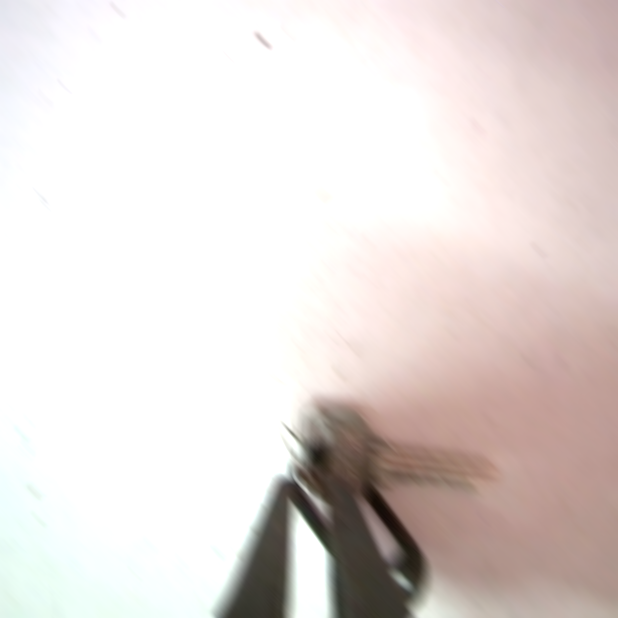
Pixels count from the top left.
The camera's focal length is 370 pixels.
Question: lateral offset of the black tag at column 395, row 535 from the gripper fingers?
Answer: 27 mm right

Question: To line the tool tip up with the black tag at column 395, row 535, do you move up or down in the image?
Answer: down

